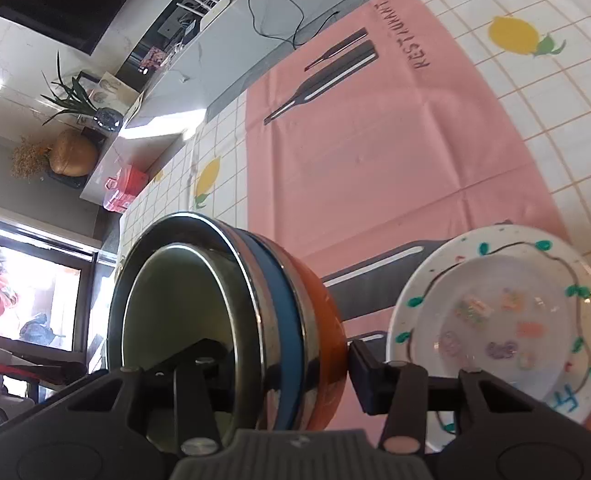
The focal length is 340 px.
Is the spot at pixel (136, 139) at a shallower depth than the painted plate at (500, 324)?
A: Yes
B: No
B
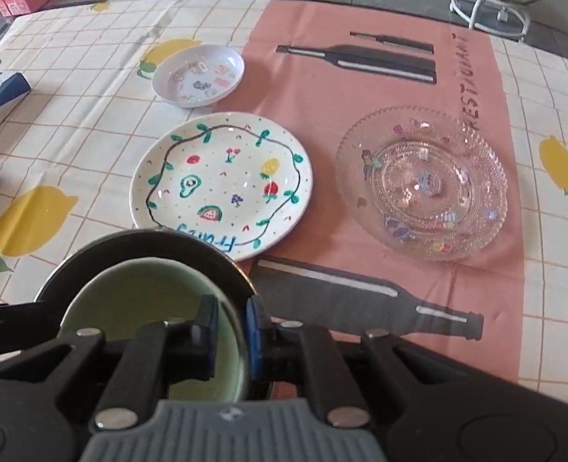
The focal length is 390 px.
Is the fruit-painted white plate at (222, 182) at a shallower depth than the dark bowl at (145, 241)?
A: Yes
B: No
B
